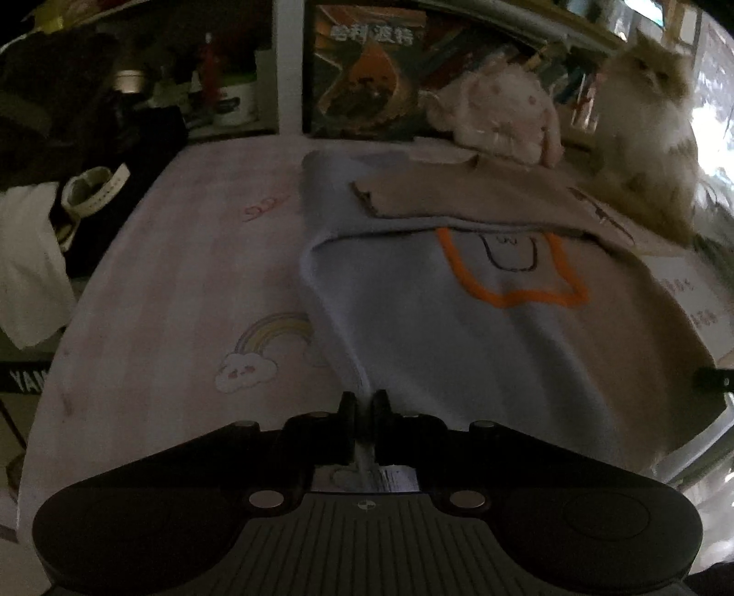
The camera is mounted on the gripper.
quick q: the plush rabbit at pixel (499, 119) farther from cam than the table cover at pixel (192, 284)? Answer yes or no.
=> Yes
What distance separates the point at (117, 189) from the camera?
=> 293 mm
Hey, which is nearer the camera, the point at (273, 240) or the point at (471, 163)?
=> The point at (273, 240)
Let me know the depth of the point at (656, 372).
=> 211 mm
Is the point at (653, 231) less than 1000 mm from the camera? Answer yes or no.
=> Yes
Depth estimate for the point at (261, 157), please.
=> 422 mm
